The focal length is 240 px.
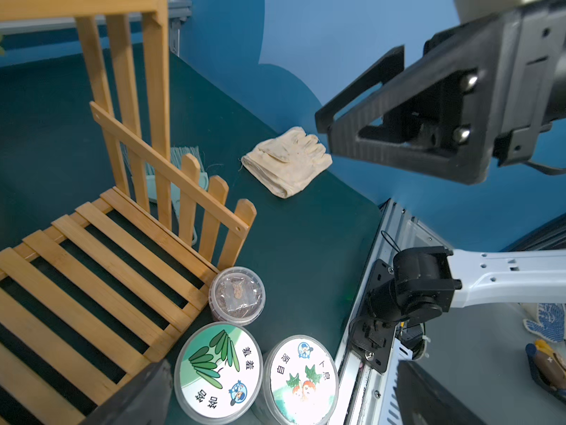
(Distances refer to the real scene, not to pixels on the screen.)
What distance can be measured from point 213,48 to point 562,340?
3.485 feet

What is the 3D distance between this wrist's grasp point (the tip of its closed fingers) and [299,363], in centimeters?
17.8

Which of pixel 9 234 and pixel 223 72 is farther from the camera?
pixel 223 72

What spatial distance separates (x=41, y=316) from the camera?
0.811 feet

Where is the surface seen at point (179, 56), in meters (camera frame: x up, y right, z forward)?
(0.379, -0.272, 0.656)

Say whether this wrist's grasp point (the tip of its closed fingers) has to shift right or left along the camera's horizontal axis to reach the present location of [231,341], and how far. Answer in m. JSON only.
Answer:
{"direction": "left", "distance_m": 0.051}

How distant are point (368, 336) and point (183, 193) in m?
0.329

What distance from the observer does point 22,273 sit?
253 millimetres

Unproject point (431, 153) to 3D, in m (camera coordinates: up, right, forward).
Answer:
(0.028, 0.078, 0.128)

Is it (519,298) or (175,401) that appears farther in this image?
(519,298)

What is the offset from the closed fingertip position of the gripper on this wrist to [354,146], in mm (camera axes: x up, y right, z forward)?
(90, 39, 42)

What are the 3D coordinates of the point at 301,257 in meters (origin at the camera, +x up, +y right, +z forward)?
(-0.077, 0.033, 0.419)

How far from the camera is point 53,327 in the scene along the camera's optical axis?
246mm

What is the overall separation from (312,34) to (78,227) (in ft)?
1.698

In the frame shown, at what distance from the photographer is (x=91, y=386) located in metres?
0.221

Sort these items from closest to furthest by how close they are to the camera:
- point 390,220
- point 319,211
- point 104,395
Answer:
1. point 104,395
2. point 319,211
3. point 390,220

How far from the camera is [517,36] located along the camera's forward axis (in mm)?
101

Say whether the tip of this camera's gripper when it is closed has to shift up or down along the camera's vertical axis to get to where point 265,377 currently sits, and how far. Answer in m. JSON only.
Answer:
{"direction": "down", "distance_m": 0.098}

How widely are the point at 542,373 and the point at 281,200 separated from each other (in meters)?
0.605

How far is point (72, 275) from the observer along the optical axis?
268 millimetres

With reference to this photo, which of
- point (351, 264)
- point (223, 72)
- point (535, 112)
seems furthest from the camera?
point (223, 72)

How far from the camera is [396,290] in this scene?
333mm

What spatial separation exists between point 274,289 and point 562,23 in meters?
0.346

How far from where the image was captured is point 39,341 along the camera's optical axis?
0.744 feet

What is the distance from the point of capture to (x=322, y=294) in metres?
0.394

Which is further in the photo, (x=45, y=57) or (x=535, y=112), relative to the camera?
(x=45, y=57)
